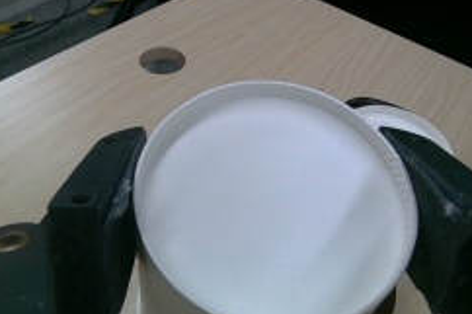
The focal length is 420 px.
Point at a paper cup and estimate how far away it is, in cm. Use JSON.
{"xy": [275, 201], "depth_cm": 8.2}
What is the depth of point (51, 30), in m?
1.594
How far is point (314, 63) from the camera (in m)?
0.479
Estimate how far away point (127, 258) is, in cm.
8.1
